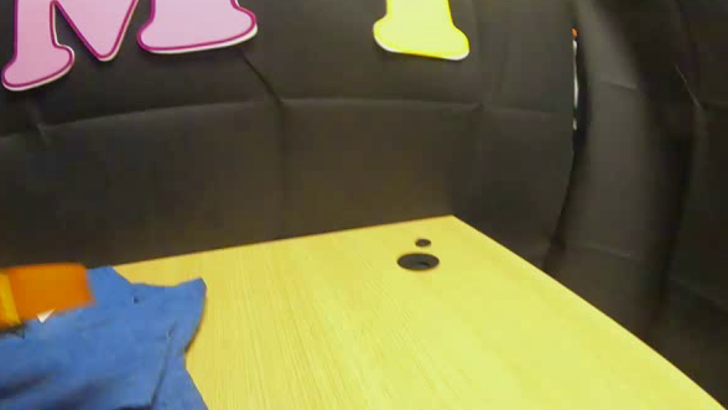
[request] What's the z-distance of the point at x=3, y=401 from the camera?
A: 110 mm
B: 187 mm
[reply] B
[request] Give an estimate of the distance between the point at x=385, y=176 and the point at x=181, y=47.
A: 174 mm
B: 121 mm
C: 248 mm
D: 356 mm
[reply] D
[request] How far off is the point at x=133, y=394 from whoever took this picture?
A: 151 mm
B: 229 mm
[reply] B
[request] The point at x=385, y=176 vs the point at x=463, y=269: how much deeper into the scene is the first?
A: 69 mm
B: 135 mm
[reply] B
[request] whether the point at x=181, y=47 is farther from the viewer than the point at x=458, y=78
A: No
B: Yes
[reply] A
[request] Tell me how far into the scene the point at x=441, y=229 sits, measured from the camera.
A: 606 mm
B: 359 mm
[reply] A
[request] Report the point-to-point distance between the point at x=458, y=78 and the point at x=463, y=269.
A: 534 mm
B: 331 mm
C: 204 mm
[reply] B
